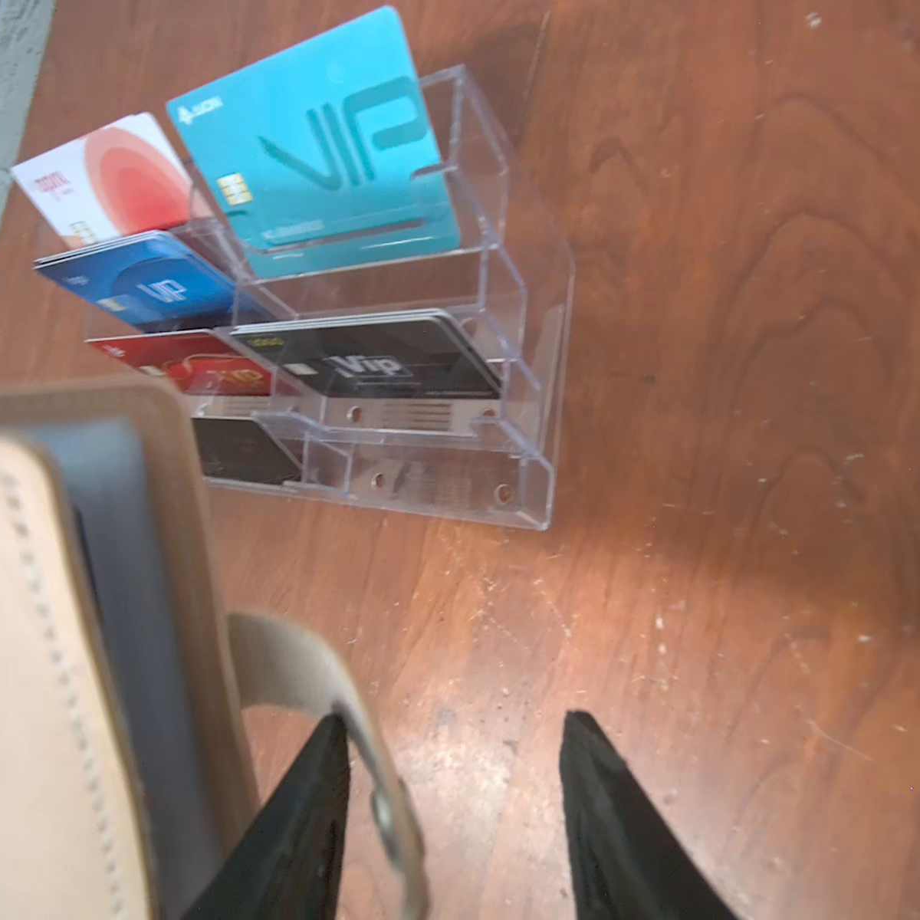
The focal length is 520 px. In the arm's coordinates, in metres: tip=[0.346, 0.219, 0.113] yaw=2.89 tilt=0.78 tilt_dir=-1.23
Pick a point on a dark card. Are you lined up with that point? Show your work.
Dark card: pixel (405, 356)
Where the gripper would land if lowered vertically: (590, 638)
Offset right in the picture ≈ -0.042 m
Offset up in the picture ≈ 0.089 m
Picture right, in the arm's axes = (cos(yaw), sin(yaw)) = (cos(2.89), sin(2.89)) = (-0.969, 0.249)
Picture up, in the arm's axes = (-sin(yaw), cos(yaw)) = (-0.249, -0.969)
Move = offset right · picture right + offset up · picture up = -0.042 · (-0.969, 0.249) + 0.089 · (-0.249, -0.969) = (0.019, -0.097) m
Target = tip + move = (0.346, 0.219) + (0.019, -0.097) = (0.365, 0.122) m
Length of the move = √(0.019² + (-0.097)²) = 0.099 m
Lined up (within 0.02 m)? 0.099 ≥ 0.02, so no
